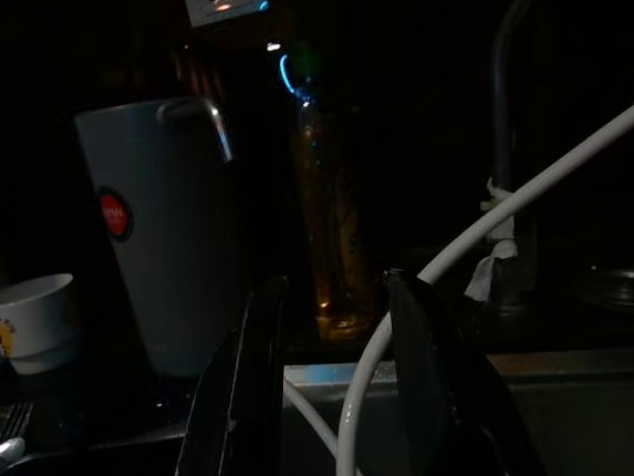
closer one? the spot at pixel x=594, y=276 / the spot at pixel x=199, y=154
the spot at pixel x=199, y=154
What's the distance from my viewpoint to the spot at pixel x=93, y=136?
0.330 m
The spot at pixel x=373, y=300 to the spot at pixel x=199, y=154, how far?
0.207 m
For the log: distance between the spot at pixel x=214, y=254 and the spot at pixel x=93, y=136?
0.129 m
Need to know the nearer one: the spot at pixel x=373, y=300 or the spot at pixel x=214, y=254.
the spot at pixel x=214, y=254
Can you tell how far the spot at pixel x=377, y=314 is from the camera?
0.426 m
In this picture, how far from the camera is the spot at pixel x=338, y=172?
0.383 m
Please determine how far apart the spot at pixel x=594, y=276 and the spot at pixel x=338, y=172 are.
0.248 m
